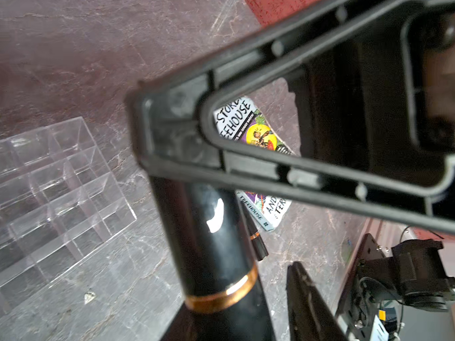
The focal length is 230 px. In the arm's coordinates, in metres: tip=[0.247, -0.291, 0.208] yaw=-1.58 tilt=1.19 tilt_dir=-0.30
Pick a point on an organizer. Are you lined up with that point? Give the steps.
Organizer: at (49, 206)
Spot straight below the gripper: (253, 273)
Offset right in the image ≈ -0.100 m
Offset up in the image ≈ 0.066 m
Image right, in the arm's axes = (cos(yaw), sin(yaw)) = (cos(-1.58), sin(-1.58)) = (-0.009, -1.000)
Image up, in the arm's axes = (-sin(yaw), cos(yaw)) = (1.000, -0.009)
Move = offset right · image right + offset up · image up = -0.100 · (-0.009, -1.000) + 0.066 · (1.000, -0.009) = (0.067, 0.099) m
New position = tip + move = (0.247, -0.291) + (0.067, 0.099) = (0.314, -0.192) m
Length of the move = √(0.067² + 0.099²) = 0.120 m
Lined up (within 0.02 m)? 0.120 ≥ 0.02, so no
